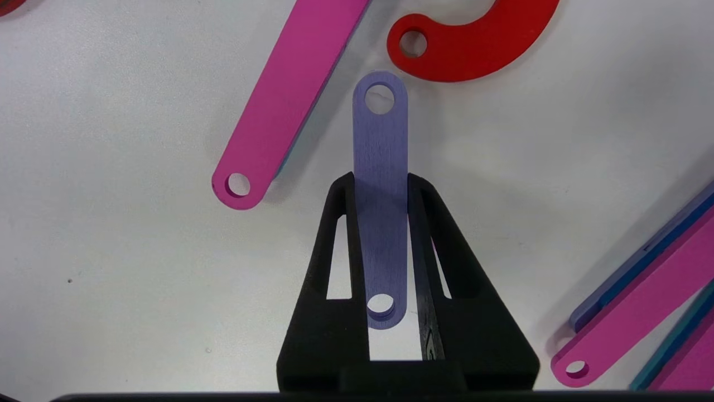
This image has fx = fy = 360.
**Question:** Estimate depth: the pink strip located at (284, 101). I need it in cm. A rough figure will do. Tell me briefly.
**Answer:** About 12 centimetres.

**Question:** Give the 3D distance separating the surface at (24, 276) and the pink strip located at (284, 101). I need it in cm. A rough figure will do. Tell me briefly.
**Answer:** Somewhere around 15 centimetres.

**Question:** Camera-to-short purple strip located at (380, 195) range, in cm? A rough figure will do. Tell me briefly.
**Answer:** Around 12 centimetres.

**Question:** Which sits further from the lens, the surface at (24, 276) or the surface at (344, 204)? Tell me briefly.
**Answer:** I'd go with the surface at (24, 276).

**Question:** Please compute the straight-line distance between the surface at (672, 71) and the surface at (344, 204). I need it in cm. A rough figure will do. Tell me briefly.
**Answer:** I'd say 13 centimetres.

